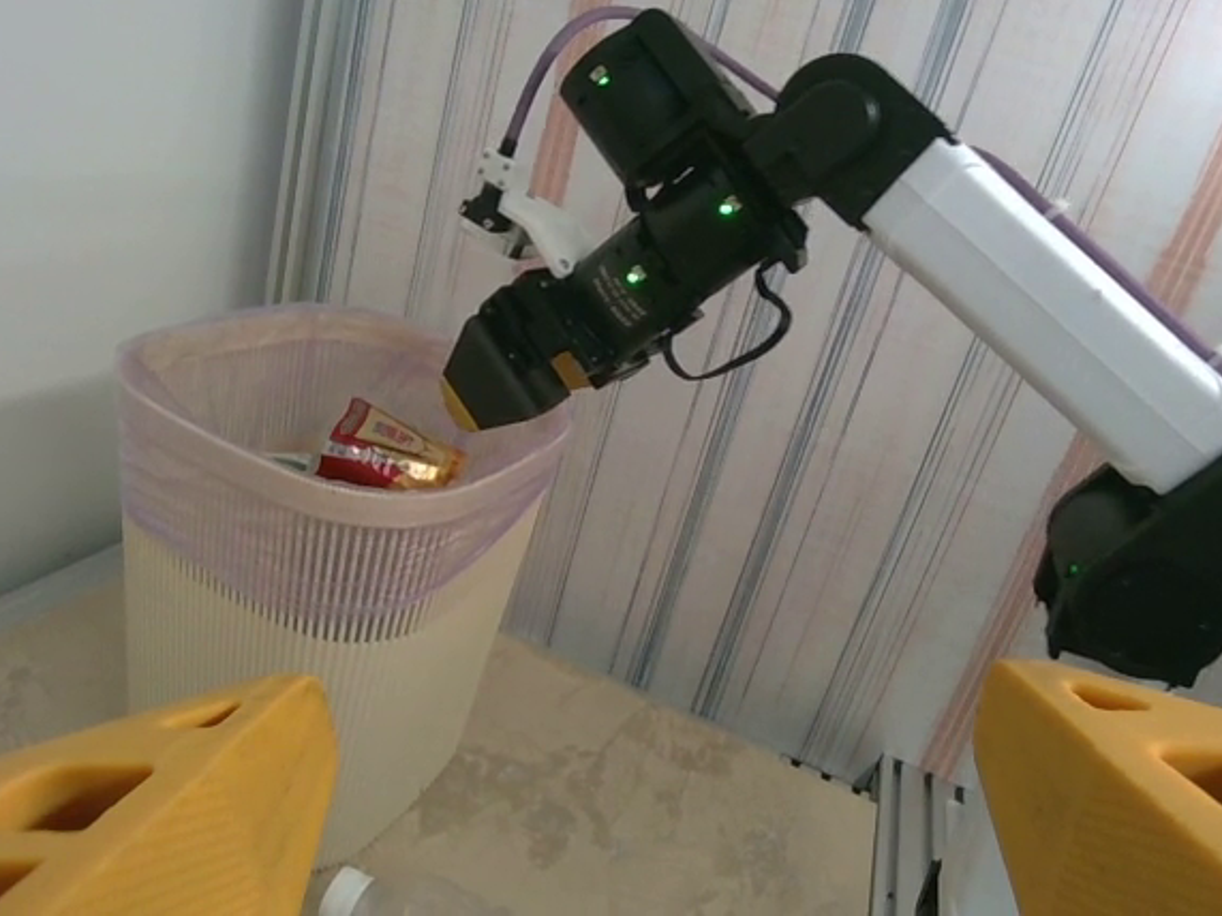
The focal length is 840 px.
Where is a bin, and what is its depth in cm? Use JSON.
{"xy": [285, 574], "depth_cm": 44.6}
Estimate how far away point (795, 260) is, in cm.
39.6
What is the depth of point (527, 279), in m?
0.421
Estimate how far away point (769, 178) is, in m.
0.372
